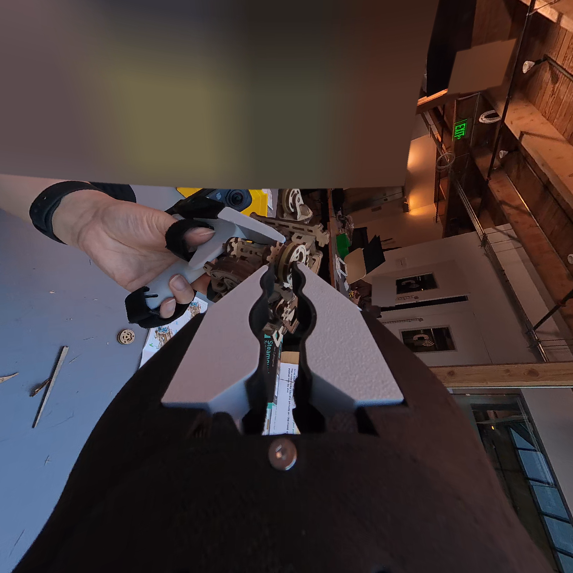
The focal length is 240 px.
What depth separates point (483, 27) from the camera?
11.676ft

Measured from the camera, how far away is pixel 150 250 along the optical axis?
23.3 centimetres

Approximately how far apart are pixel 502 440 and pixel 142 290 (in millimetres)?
4495

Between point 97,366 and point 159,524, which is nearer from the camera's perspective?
point 159,524

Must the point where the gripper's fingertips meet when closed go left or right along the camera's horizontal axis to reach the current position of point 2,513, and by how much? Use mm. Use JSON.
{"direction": "left", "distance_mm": 326}

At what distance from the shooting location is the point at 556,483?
2605 mm

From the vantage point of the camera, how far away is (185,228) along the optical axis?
194 millimetres

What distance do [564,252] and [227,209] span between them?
511.0 centimetres

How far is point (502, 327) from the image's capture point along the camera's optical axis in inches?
154.43

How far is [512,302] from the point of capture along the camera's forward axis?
401.7 cm

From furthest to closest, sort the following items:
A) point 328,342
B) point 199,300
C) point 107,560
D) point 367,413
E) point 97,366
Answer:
point 199,300 → point 97,366 → point 328,342 → point 367,413 → point 107,560

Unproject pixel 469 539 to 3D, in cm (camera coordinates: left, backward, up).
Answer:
(-3.0, -4.0, -4.2)

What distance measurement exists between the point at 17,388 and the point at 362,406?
0.448 m

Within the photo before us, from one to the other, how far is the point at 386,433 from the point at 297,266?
8.4 centimetres

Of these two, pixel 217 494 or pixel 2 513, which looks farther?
pixel 2 513

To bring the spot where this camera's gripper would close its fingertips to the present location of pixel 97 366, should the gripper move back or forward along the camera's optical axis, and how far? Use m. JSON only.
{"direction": "forward", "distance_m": 0.236}

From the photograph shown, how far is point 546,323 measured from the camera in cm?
368.7

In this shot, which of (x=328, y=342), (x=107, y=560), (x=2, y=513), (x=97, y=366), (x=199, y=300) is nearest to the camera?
(x=107, y=560)

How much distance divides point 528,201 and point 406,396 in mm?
5723

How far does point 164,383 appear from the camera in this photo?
6.9 centimetres

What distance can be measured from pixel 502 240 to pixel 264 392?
6107mm

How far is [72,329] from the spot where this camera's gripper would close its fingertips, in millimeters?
400

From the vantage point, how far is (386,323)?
480.7 cm

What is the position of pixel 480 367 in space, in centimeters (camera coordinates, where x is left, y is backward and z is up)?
(-185.1, -228.8, -76.8)

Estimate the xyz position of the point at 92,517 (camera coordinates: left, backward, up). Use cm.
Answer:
(3.4, -4.2, -4.0)

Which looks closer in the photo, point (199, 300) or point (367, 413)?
point (367, 413)

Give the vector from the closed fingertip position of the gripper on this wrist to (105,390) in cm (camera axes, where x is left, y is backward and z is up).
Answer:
(29.4, -23.9, -18.3)
